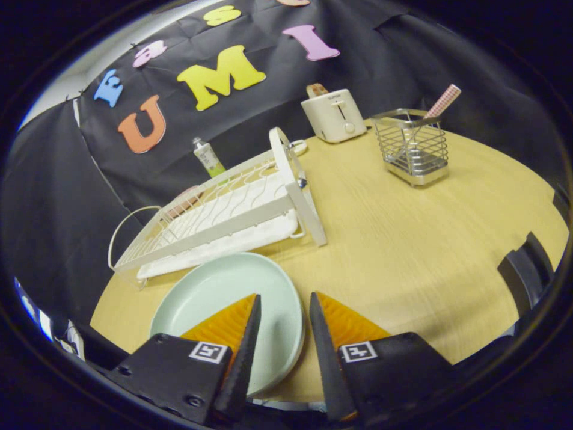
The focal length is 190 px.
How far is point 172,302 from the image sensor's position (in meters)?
0.207

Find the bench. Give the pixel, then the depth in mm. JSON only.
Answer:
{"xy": [409, 251], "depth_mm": 157}

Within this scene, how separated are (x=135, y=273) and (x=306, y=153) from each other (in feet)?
2.012

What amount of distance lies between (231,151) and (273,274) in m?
0.768

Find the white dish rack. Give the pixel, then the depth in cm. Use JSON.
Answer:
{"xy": [223, 208], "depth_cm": 40.7}

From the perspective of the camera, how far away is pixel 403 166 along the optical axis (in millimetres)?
230

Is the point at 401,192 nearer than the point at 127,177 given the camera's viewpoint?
Yes

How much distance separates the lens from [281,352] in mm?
117

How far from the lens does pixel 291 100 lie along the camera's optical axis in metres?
0.673

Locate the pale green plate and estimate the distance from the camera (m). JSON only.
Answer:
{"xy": [223, 299], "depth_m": 0.198}

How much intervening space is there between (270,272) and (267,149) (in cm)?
73.2

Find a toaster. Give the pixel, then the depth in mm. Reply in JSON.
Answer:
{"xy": [334, 115], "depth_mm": 428}

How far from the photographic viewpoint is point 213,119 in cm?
71.1

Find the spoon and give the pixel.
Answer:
[443, 101]

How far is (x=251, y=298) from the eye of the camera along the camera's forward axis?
134mm

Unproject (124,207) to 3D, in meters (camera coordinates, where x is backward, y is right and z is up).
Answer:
(-0.845, -0.963, 0.062)

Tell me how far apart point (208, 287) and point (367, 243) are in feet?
0.672

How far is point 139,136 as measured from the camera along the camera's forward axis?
70.1cm

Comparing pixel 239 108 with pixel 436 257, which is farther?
pixel 239 108

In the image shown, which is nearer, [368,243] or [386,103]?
[368,243]

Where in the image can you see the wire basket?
(412,148)

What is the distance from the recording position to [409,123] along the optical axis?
162 mm

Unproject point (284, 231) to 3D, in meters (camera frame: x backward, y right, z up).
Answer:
(-0.208, -0.003, -0.021)
